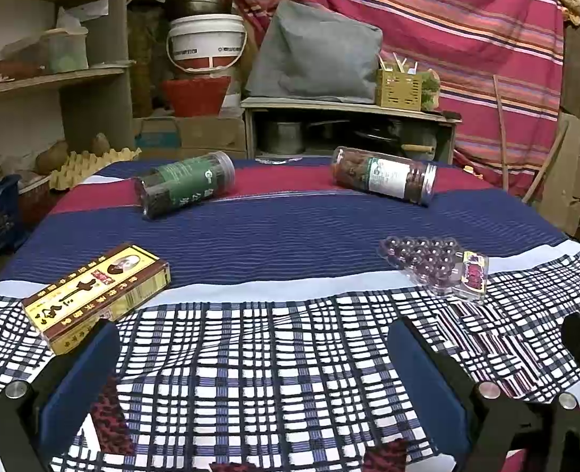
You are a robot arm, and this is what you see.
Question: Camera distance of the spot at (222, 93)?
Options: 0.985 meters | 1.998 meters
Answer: 0.985 meters

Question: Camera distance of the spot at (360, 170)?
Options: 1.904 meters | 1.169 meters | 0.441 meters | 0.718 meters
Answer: 0.441 meters

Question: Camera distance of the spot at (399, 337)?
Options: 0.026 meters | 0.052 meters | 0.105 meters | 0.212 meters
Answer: 0.105 meters

